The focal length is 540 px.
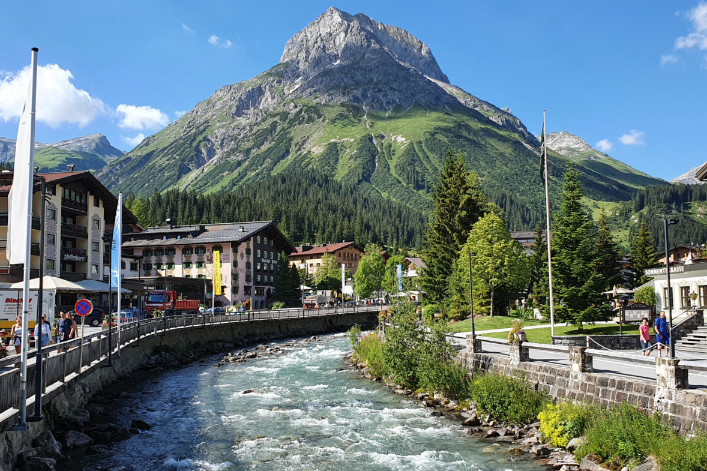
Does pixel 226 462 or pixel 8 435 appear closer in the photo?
pixel 8 435

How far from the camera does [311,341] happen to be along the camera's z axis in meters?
60.4

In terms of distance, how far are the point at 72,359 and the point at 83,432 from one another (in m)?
2.87

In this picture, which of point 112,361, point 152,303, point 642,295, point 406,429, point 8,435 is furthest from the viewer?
point 152,303

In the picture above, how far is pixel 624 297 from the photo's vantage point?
48686 millimetres

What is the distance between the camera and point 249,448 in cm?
1832

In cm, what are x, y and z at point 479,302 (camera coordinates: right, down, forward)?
(1218, 643, 5238)

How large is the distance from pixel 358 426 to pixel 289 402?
5967 mm

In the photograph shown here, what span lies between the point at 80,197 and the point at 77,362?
49488 mm

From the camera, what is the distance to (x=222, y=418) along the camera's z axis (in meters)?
22.8

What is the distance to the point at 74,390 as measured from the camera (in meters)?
22.3

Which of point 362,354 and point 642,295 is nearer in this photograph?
point 362,354

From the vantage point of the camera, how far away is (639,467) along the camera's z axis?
44.8 feet

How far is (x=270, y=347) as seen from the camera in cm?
5206

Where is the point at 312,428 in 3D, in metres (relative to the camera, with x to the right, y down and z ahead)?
(-1.59, 7.46, 21.04)

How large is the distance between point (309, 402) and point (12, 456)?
13.9 m

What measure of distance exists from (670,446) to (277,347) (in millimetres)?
42076

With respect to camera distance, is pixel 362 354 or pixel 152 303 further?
pixel 152 303

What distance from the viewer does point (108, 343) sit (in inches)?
1082

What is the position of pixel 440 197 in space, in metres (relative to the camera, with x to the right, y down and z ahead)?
(9.58, -4.21, 59.58)

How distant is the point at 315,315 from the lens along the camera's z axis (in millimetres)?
74882

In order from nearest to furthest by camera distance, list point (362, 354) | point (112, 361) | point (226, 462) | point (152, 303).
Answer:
1. point (226, 462)
2. point (112, 361)
3. point (362, 354)
4. point (152, 303)

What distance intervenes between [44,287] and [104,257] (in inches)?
1499
